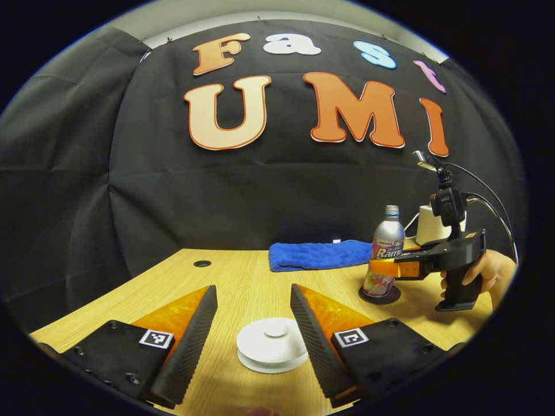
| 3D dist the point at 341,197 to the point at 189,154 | 534mm |
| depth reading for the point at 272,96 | 518mm |
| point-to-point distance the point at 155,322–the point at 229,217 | 545mm |
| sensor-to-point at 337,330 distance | 77mm |
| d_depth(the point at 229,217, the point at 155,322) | 535mm |
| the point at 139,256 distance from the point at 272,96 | 837mm |
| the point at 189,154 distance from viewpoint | 553mm |
